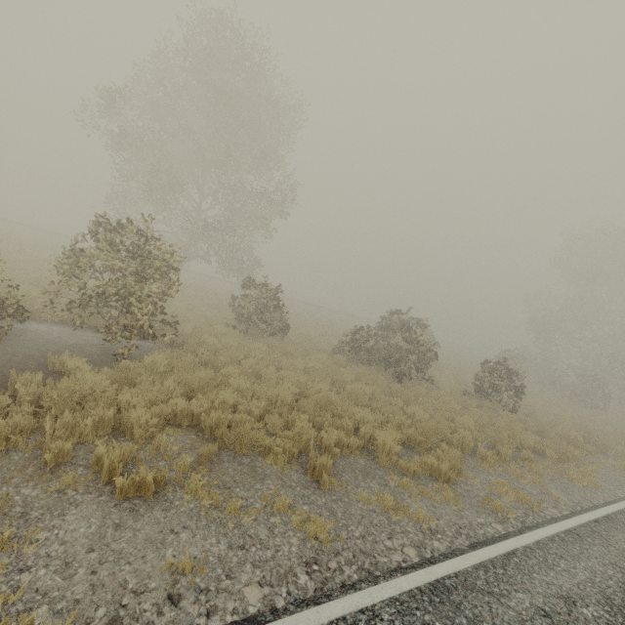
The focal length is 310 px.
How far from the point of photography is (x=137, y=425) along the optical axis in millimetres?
4992

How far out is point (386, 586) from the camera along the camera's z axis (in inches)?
139

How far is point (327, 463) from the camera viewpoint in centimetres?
542

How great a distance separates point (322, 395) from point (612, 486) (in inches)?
370

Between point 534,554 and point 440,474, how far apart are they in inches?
77.9

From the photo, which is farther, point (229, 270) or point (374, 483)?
point (229, 270)

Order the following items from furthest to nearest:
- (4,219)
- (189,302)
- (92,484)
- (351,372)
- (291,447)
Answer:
(4,219)
(189,302)
(351,372)
(291,447)
(92,484)

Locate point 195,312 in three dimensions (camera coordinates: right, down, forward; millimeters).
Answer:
(-5575, -23, 14930)

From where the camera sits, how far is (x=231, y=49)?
59.3ft

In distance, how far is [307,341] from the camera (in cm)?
1717

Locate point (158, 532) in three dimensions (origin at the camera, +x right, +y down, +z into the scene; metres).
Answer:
(-1.74, 2.49, 3.53)

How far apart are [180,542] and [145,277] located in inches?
267

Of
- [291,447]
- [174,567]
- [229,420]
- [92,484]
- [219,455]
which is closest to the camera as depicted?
[174,567]

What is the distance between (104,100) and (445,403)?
948 inches

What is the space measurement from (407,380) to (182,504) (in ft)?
42.2

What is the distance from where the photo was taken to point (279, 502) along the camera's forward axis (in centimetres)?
446

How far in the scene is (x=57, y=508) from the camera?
3.45 meters

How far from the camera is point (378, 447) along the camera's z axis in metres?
6.80

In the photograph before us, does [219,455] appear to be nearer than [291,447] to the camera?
Yes

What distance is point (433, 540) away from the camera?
187 inches

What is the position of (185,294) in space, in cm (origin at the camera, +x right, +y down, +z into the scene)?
(-794, -113, 1947)

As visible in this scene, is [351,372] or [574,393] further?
[574,393]

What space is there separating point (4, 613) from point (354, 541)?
11.8 ft
